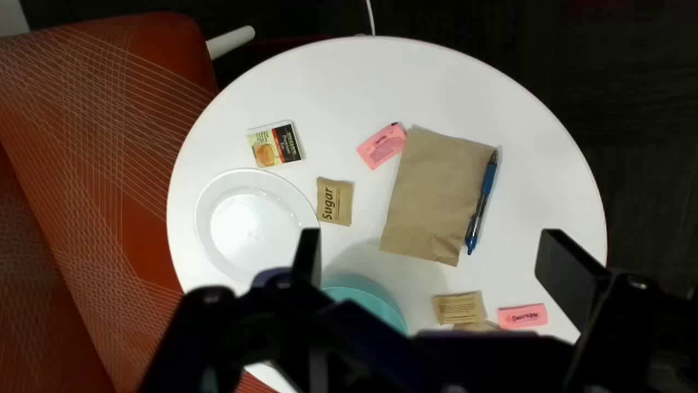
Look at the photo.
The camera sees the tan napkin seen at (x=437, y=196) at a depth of 49.0 centimetres.
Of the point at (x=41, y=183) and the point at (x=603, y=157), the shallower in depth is the point at (x=41, y=183).
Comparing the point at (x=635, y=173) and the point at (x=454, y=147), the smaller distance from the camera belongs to the point at (x=454, y=147).
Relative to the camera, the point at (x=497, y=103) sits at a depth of 44.6 centimetres.
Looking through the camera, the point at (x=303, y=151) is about 50.5 centimetres away.
